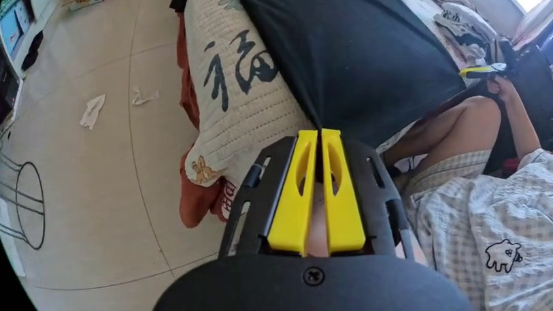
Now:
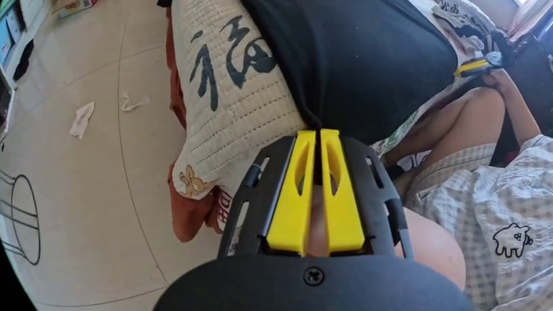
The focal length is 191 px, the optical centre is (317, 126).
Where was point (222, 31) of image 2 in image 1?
[232, 43]
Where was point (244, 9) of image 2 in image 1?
[251, 22]
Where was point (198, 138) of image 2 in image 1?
[210, 133]
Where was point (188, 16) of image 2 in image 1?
[201, 26]
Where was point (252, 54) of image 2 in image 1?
[257, 65]
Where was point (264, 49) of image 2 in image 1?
[267, 61]
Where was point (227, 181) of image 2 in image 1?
[232, 172]
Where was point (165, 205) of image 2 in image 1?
[173, 194]
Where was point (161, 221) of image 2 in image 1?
[167, 210]
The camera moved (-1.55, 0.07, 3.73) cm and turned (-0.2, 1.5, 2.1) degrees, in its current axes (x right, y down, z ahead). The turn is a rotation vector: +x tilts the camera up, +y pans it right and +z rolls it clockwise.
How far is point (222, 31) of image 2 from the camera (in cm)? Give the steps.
Match in image 1: (232, 43)
Lens distortion: too large to triangulate
Depth ≈ 18.5 cm
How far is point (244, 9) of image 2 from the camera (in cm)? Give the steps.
Match in image 1: (251, 22)
Lens distortion: too large to triangulate
Depth ≈ 20.4 cm
